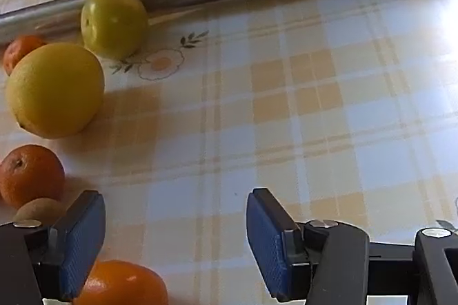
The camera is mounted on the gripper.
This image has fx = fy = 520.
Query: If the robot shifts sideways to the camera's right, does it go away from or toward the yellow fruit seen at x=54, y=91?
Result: away from
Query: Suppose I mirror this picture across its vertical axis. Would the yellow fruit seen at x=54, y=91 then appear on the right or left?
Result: right
